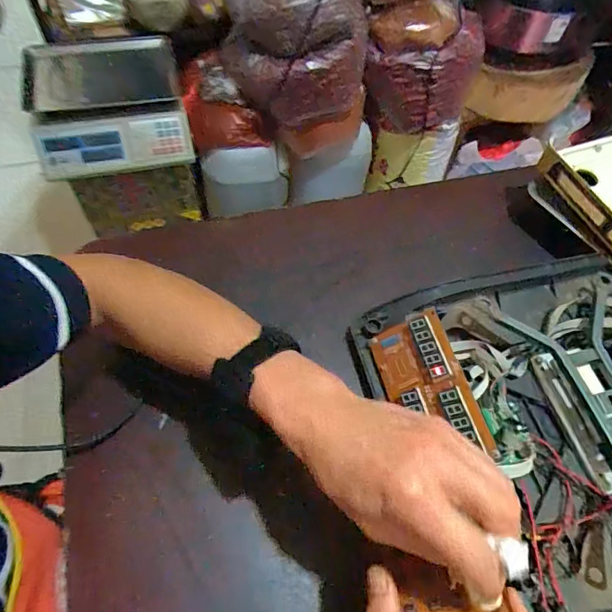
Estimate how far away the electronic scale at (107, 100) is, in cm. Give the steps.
Endpoints: (22, 108), (183, 108)
Actual size ≈ 37.1 cm
Size in the image = 183 - 22 = 161 px
Focal length ≈ 460 px
Distance from the camera = focal length * actual size / size in the image = 460 * 37.1 / 161 = 106.0 cm
